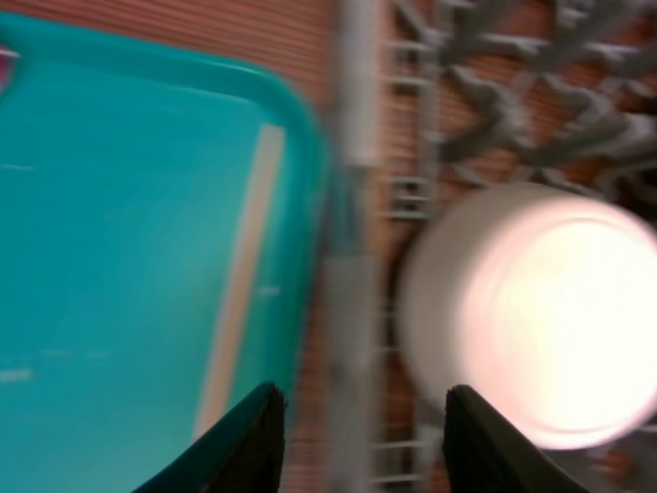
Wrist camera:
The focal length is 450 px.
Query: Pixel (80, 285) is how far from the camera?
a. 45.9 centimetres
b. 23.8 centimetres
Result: b
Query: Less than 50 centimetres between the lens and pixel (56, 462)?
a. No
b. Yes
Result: b
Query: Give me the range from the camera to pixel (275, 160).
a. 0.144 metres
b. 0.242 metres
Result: b
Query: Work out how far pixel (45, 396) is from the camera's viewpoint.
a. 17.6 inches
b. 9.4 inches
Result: b
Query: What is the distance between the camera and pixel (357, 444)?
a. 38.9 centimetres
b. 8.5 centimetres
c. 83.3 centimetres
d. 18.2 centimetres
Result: d
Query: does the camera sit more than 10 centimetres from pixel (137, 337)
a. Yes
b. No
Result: a
